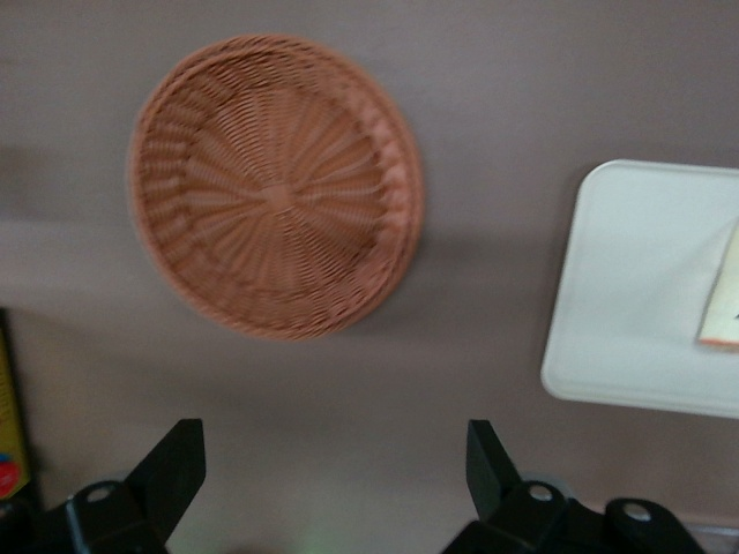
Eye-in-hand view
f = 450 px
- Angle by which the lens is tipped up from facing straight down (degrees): 17°
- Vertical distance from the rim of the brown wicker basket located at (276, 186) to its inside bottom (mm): 47 millimetres
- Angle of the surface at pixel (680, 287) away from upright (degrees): 90°
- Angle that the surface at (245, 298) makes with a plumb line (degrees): 39°
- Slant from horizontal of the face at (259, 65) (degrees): 63°
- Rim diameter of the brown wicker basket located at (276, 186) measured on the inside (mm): 274 millimetres
